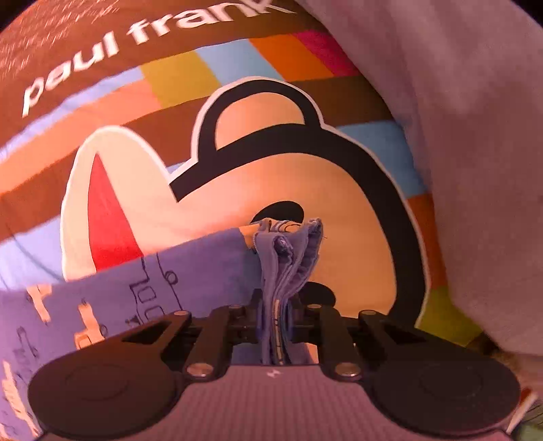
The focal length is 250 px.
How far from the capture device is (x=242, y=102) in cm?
20.8

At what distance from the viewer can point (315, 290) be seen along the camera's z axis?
188 millimetres

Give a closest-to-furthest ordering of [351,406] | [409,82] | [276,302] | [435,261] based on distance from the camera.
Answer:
1. [351,406]
2. [276,302]
3. [409,82]
4. [435,261]

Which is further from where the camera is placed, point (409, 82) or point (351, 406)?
point (409, 82)

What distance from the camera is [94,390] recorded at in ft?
0.141

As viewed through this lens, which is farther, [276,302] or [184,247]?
[184,247]

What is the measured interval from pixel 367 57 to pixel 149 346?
287mm

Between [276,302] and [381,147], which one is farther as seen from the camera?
[381,147]

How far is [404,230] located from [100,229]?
0.863 ft

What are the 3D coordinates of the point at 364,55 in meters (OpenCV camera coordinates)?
(0.093, -0.185, 0.199)

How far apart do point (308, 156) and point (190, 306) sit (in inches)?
5.98

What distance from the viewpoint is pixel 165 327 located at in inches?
3.27

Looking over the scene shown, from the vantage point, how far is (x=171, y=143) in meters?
0.196

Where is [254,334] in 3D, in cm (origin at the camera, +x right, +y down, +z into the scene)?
(-0.8, 3.9, 9.5)

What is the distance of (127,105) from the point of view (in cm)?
19.8

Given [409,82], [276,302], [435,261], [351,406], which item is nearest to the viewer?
[351,406]

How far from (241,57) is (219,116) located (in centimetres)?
8.3

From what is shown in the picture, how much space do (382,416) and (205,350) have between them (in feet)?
0.174

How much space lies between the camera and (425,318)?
0.190 metres

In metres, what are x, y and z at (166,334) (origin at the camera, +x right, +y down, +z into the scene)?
(-0.036, 0.033, 0.075)

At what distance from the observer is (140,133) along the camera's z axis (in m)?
0.195

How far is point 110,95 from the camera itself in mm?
199

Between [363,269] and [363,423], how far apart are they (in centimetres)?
16.1
